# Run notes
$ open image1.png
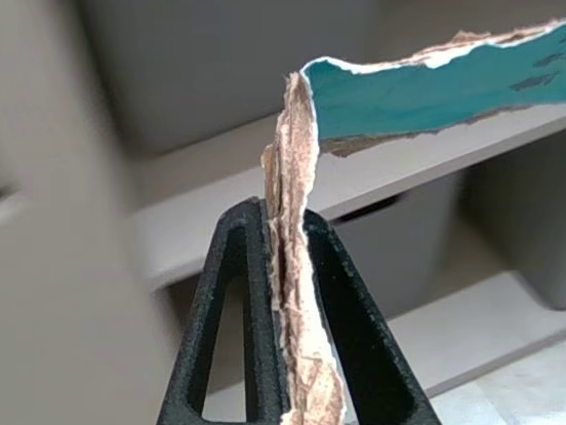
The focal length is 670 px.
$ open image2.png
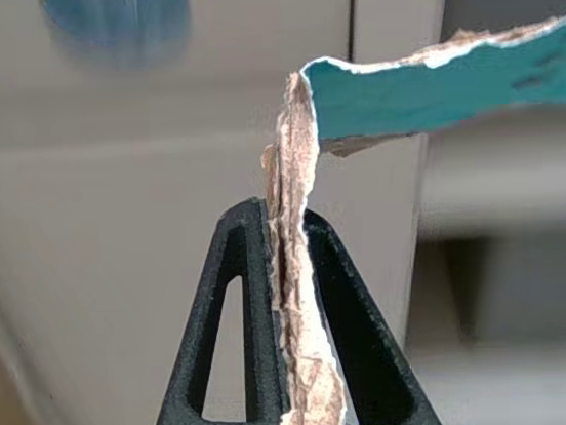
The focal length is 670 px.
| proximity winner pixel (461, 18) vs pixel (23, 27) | pixel (23, 27) |
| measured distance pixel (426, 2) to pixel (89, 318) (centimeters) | 43.7 |
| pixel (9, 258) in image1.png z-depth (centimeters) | 40.8 |
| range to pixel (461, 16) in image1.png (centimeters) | 67.8 |
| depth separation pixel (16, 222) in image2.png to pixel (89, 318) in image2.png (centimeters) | 9.6 |
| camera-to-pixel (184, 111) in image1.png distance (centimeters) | 54.8 |
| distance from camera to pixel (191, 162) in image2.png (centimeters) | 53.8 |
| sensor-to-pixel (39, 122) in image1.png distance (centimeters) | 35.3 |
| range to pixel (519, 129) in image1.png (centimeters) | 58.1 |
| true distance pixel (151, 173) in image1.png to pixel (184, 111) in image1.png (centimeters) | 5.9 |
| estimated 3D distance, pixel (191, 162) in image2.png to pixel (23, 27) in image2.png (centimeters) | 16.1 |
